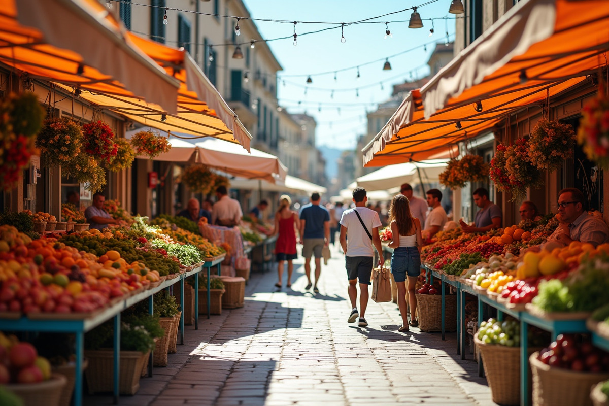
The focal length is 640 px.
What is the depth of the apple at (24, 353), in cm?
417.6
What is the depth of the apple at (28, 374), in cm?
411.7
